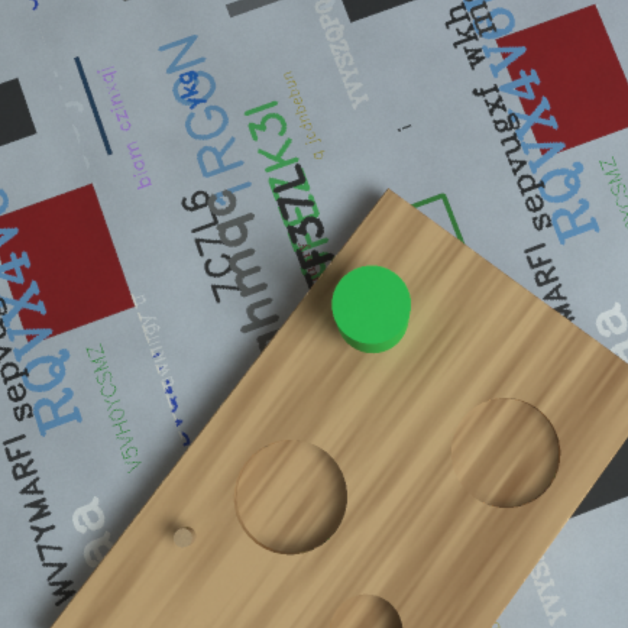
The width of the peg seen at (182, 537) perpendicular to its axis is 6 millimeters.
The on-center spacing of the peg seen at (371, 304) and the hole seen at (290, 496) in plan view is 64 millimeters.
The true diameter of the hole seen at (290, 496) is 37 millimeters.
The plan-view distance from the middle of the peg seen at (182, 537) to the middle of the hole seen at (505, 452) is 106 millimeters.
